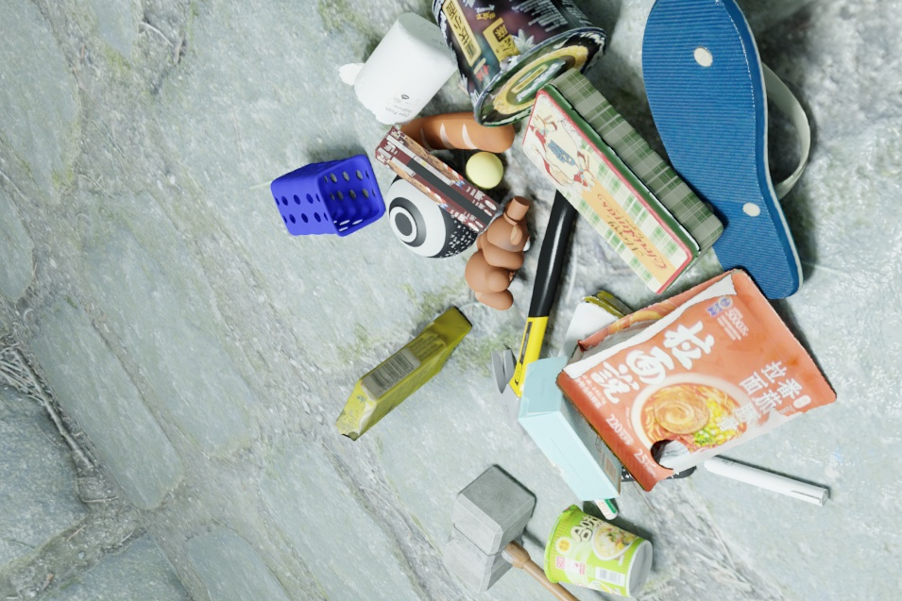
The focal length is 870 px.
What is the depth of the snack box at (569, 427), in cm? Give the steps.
Edge pixels: (530, 363), (600, 499)
Physical size ≈ 16.7 cm
Apparent size = √((600 − 530)² + (499 − 363)²) = 153 px
Depth = focal length × physical size / apparent size = 870 × 16.7 / 153 = 95.0 cm
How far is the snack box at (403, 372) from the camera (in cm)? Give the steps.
Edge pixels: (335, 426), (468, 319)
Physical size ≈ 21.3 cm
Apparent size = √((468 − 335)² + (426 − 319)²) = 171 px
Depth = focal length × physical size / apparent size = 870 × 21.3 / 171 = 108.4 cm
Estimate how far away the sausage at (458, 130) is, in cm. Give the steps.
Edge pixels: (400, 128), (515, 134)
Physical size ≈ 12.3 cm
Apparent size = √((515 − 400)² + (134 − 128)²) = 115 px
Depth = focal length × physical size / apparent size = 870 × 12.3 / 115 = 93.1 cm
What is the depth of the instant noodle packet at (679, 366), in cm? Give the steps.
Edge pixels: (589, 424), (789, 328)
Physical size ≈ 21.7 cm
Apparent size = √((789 − 589)² + (424 − 328)²) = 222 px
Depth = focal length × physical size / apparent size = 870 × 21.7 / 222 = 85.0 cm
